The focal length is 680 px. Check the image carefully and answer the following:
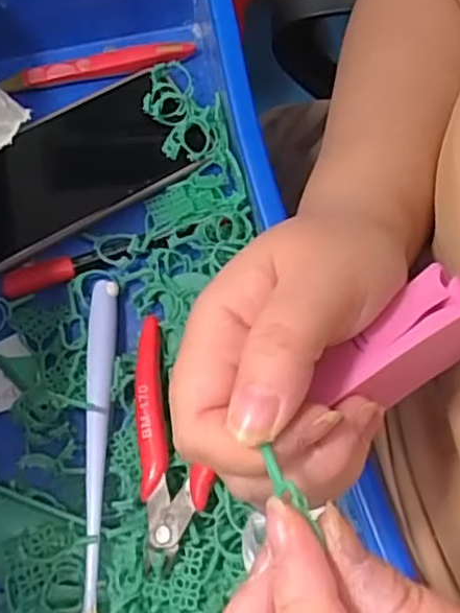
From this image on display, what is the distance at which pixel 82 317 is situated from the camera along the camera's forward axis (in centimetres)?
38.1

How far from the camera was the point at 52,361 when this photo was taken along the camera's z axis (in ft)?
1.21

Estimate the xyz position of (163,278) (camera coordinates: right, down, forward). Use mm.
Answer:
(-38, -17, 388)

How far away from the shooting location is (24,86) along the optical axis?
0.42m

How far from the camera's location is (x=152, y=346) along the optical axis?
367mm

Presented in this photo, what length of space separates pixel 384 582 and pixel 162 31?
0.38 metres

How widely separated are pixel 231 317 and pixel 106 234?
20.7 cm

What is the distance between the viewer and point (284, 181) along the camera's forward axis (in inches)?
17.18

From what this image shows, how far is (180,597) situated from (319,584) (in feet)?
0.59

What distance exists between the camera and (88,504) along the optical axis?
33.6cm

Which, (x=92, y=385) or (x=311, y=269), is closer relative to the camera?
(x=311, y=269)

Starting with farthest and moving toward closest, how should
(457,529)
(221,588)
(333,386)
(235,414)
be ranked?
(221,588), (457,529), (333,386), (235,414)

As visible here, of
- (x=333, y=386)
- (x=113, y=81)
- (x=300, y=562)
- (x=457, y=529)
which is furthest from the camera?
(x=113, y=81)

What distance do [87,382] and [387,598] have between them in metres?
0.22

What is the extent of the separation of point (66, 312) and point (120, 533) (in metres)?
0.12

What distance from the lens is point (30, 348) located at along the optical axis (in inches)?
14.71

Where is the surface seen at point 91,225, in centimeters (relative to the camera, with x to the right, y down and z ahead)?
(-8.2, -4.8, 39.4)

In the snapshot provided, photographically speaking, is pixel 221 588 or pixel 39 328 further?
pixel 39 328

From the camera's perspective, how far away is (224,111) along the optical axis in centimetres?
39.7

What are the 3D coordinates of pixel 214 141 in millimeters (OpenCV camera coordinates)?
(-10, -103, 412)

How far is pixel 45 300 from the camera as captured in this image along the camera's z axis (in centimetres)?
38.7

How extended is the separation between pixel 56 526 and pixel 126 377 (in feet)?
0.25
